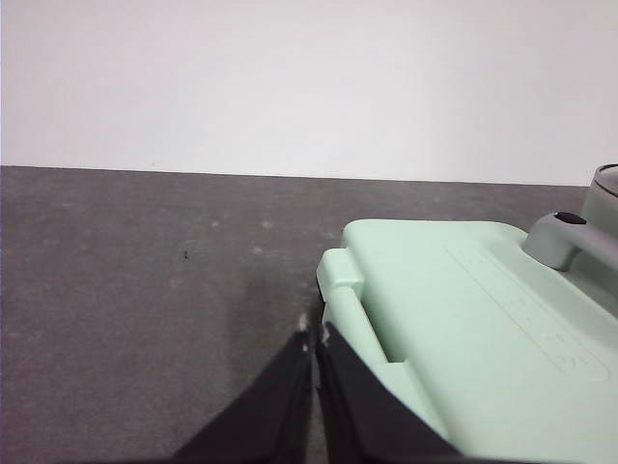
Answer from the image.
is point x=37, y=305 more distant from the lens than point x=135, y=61 No.
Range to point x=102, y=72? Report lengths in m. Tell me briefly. Its depth is about 0.612 meters.
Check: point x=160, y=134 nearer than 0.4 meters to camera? No.
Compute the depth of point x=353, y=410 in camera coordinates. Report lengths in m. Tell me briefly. Depth: 0.077 meters.
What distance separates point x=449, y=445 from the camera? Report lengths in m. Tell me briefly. It's 0.070 meters away.
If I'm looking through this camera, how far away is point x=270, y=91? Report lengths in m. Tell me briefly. The camera is 0.666 meters from point x=270, y=91.
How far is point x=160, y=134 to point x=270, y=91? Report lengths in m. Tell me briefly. ~0.178 meters
